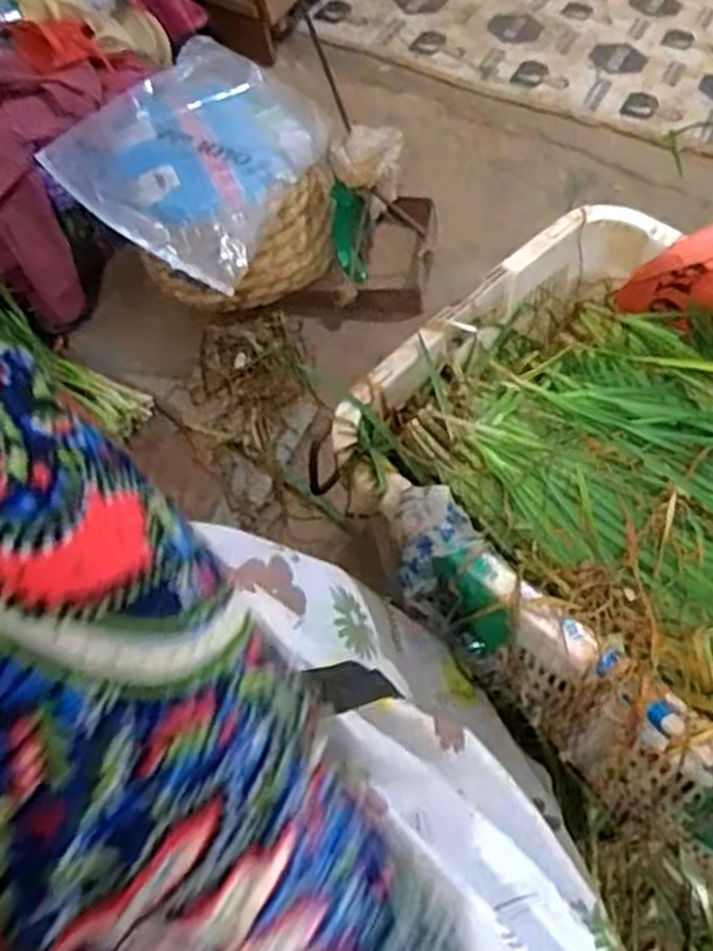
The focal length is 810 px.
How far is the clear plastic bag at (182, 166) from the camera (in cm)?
120.9
